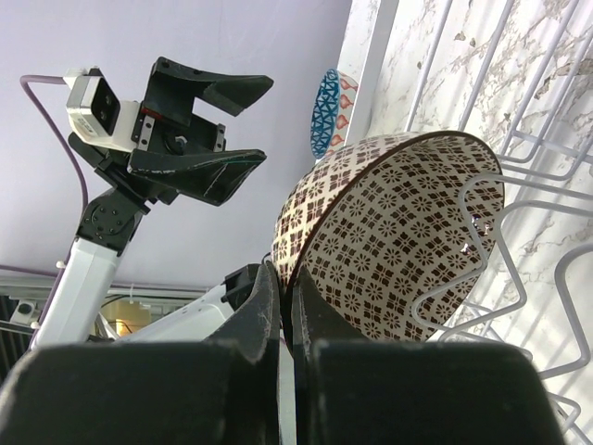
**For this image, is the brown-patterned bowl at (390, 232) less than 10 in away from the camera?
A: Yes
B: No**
A

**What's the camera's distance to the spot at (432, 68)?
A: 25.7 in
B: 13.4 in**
B

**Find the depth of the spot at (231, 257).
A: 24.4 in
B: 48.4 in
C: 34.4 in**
C

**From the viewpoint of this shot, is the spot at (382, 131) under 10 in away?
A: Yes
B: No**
B

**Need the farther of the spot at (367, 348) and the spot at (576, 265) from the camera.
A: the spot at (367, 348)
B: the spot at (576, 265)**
B

